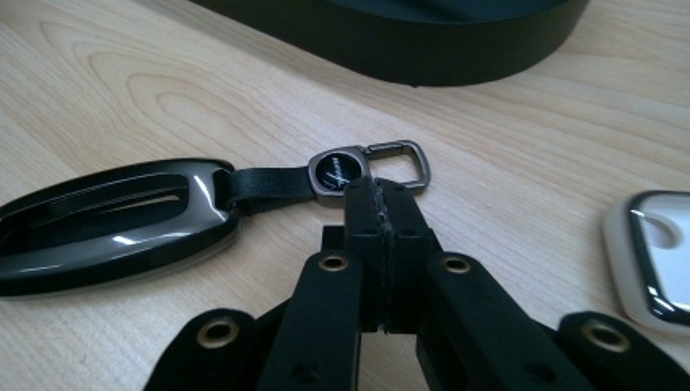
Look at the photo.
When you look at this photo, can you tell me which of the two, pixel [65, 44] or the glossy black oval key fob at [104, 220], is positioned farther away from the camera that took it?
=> pixel [65, 44]
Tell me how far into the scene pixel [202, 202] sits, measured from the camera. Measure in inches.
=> 4.4 inches
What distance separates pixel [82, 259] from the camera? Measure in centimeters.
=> 10.4 centimeters
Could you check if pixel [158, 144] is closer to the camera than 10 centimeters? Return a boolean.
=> false
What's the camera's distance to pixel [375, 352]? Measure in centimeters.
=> 10.2 centimeters
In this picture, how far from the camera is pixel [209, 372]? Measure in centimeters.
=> 5.1 centimeters
